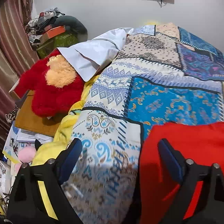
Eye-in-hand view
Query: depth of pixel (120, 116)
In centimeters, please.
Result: Estimated at 18.5 cm.
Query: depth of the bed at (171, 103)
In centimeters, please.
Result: Estimated at 21.7 cm.
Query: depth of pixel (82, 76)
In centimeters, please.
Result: Estimated at 30.6 cm.
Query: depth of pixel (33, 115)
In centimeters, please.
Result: Estimated at 33.0 cm.
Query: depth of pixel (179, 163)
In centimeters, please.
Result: Estimated at 6.2 cm.
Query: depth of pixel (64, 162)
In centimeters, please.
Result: Estimated at 7.0 cm.
